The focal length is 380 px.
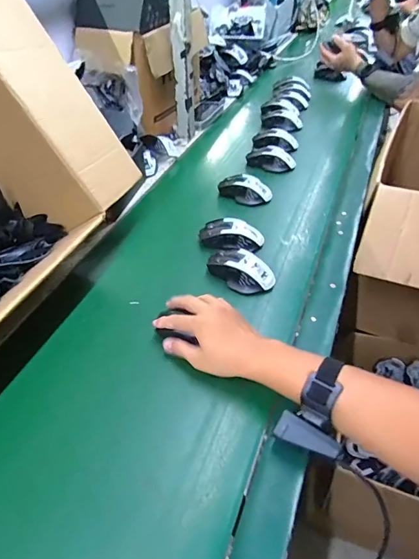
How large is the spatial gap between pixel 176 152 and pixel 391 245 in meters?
0.55

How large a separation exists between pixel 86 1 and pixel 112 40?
115 millimetres

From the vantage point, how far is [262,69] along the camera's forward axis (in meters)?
1.55

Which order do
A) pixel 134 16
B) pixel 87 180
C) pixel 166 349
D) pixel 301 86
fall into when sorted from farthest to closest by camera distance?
pixel 301 86 → pixel 134 16 → pixel 87 180 → pixel 166 349

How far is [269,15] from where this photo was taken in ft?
5.28

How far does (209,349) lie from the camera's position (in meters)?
0.48

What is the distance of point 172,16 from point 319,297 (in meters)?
0.73

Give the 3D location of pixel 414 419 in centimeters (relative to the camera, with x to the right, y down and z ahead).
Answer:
(19.1, 13.2, 36.5)

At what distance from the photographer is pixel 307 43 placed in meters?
2.00

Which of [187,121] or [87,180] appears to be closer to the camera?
[87,180]

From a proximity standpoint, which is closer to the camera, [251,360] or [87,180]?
[251,360]

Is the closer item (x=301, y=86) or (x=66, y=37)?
(x=66, y=37)

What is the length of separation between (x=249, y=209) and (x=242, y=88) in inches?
27.63

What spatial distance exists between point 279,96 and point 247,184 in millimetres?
560

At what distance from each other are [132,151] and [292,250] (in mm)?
415

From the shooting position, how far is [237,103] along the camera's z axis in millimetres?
1354

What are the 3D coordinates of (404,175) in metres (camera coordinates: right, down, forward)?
(0.648, -0.345, 1.349)

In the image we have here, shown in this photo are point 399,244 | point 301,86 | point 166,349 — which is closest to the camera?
point 166,349

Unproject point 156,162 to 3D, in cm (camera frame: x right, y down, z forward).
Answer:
(-13.0, -28.5, 95.1)

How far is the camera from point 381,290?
2.991ft

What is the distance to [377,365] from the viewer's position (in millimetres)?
1021

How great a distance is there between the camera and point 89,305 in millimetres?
613

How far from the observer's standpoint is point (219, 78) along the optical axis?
1276 mm
